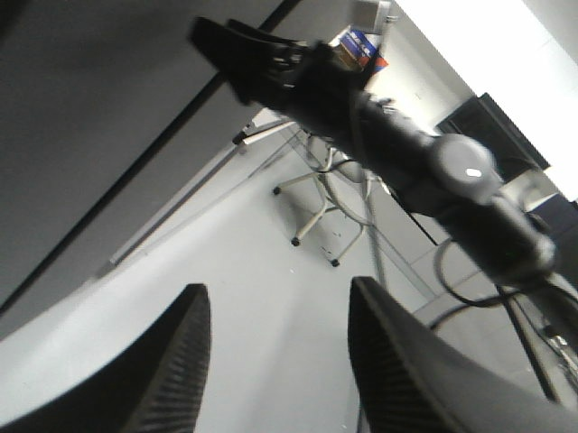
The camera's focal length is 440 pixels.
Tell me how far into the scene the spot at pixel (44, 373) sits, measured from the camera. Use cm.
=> roughly 113 cm
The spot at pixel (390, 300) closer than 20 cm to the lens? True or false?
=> true
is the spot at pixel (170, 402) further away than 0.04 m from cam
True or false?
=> true
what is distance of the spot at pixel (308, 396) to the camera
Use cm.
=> roughly 185 cm
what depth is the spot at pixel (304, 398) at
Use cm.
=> roughly 183 cm
